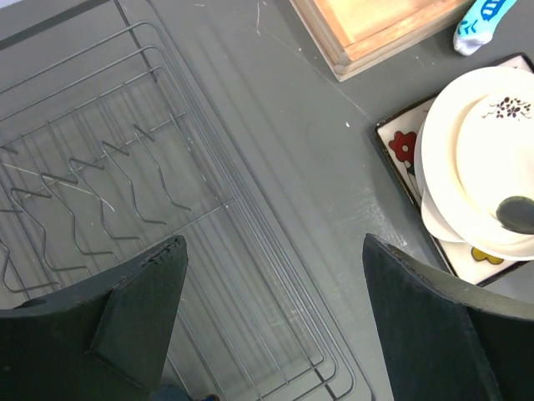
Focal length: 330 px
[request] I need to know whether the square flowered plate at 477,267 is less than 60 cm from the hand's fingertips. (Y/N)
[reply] Y.
